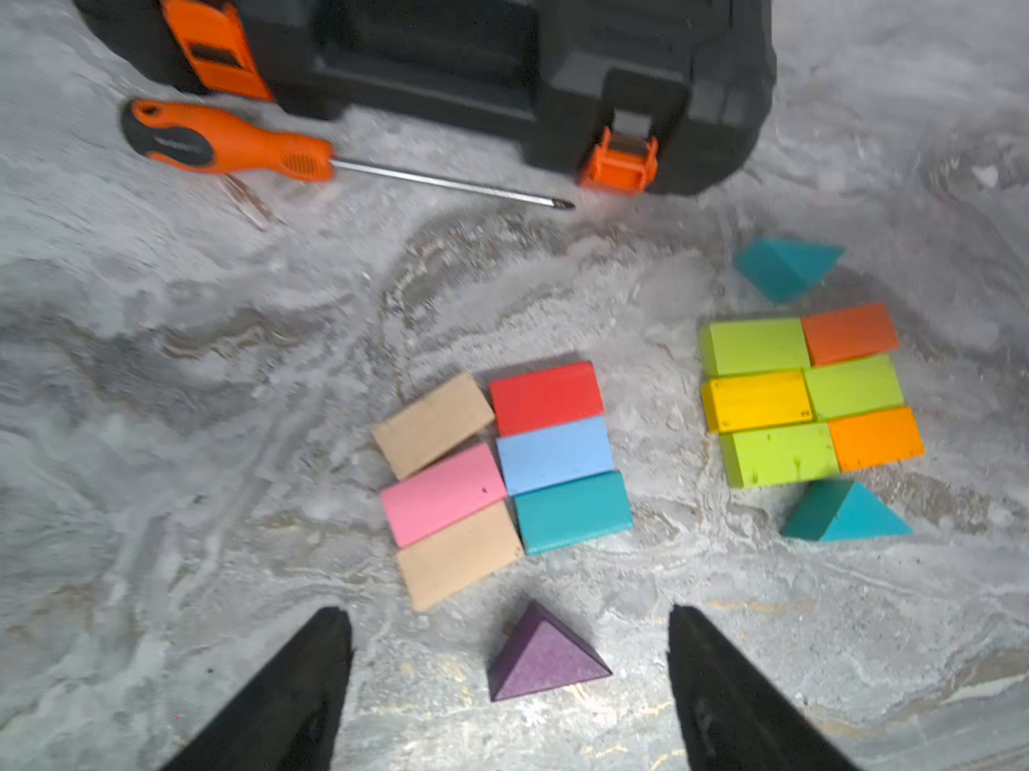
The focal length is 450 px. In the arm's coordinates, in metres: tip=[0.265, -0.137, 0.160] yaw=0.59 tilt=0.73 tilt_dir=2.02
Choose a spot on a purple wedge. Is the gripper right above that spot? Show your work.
Purple wedge: pixel (545, 662)
Going straight down, the gripper lands at: (477, 557)
Gap right in the image ≈ 0.032 m
Gap up in the image ≈ -0.042 m
Image right, in the arm's axes = (cos(yaw), sin(yaw)) = (cos(0.59), sin(0.59)) = (0.831, 0.556)
Image up, in the arm's axes = (-sin(yaw), cos(yaw)) = (-0.556, 0.831)
Move = gap right × image right + gap up × image up = 0.032 × (0.831, 0.556) + (-0.042) × (-0.556, 0.831) = (0.050, -0.017) m
New position = tip + move = (0.265, -0.137) + (0.050, -0.017) = (0.315, -0.154) m
Distance to move = √(0.050² + (-0.017)²) = 0.053 m
Lined up (within 0.02 m)? 0.053 ≥ 0.02, so no
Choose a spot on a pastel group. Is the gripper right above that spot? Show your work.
Pastel group: pixel (505, 481)
Going straight down, the gripper lands at: (477, 557)
Gap right in the image ≈ 0.014 m
Gap up in the image ≈ 0.036 m
Image right, in the arm's axes = (cos(yaw), sin(yaw)) = (cos(0.59), sin(0.59)) = (0.831, 0.556)
Image up, in the arm's axes = (-sin(yaw), cos(yaw)) = (-0.556, 0.831)
Move = gap right × image right + gap up × image up = 0.014 × (0.831, 0.556) + 0.036 × (-0.556, 0.831) = (-0.008, 0.038) m
New position = tip + move = (0.265, -0.137) + (-0.008, 0.038) = (0.257, -0.099) m
Distance to move = √((-0.008)² + 0.038²) = 0.039 m
Lined up (within 0.02 m)? 0.039 ≥ 0.02, so no
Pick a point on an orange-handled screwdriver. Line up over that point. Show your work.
Orange-handled screwdriver: pixel (239, 147)
Going straight down, the gripper lands at: (477, 557)
Gap right in the image ≈ -0.137 m
Gap up in the image ≈ 0.205 m
Image right, in the arm's axes = (cos(yaw), sin(yaw)) = (cos(0.59), sin(0.59)) = (0.831, 0.556)
Image up, in the arm's axes = (-sin(yaw), cos(yaw)) = (-0.556, 0.831)
Move = gap right × image right + gap up × image up = -0.137 × (0.831, 0.556) + 0.205 × (-0.556, 0.831) = (-0.228, 0.094) m
New position = tip + move = (0.265, -0.137) + (-0.228, 0.094) = (0.037, -0.043) m
Distance to move = √((-0.228)² + 0.094²) = 0.247 m
Lined up to begin with (within 0.02 m)? 0.247 ≥ 0.02, so no
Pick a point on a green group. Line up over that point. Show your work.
Green group: pixel (818, 395)
Going straight down, the gripper lands at: (477, 557)
Gap right in the image ≈ 0.198 m
Gap up in the image ≈ 0.083 m
Image right, in the arm's axes = (cos(yaw), sin(yaw)) = (cos(0.59), sin(0.59)) = (0.831, 0.556)
Image up, in the arm's axes = (-sin(yaw), cos(yaw)) = (-0.556, 0.831)
Move = gap right × image right + gap up × image up = 0.198 × (0.831, 0.556) + 0.083 × (-0.556, 0.831) = (0.118, 0.179) m
New position = tip + move = (0.265, -0.137) + (0.118, 0.179) = (0.383, 0.042) m
Distance to move = √(0.118² + 0.179²) = 0.214 m
Lined up to begin with (within 0.02 m)? 0.214 ≥ 0.02, so no
